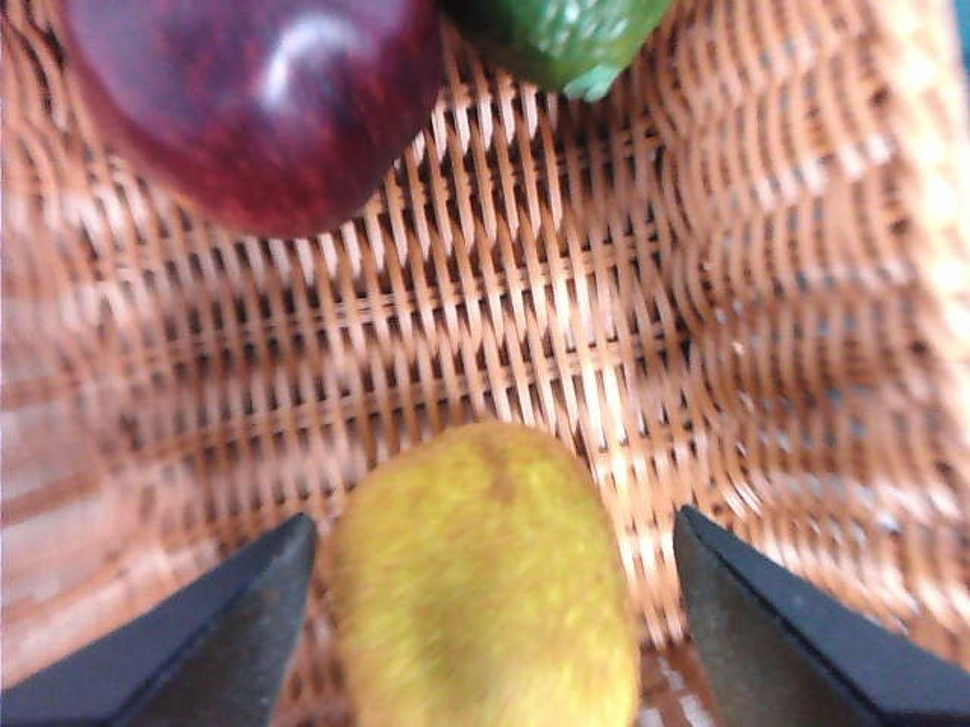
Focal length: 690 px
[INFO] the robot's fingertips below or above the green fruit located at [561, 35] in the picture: below
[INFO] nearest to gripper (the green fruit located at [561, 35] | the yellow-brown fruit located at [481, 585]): the yellow-brown fruit
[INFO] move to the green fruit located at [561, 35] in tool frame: right by 1 centimeter; up by 8 centimeters; forward by 3 centimeters
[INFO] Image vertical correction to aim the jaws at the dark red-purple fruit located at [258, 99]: up
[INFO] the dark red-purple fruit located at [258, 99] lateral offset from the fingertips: left by 4 centimeters
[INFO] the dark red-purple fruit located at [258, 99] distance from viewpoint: 10 centimeters
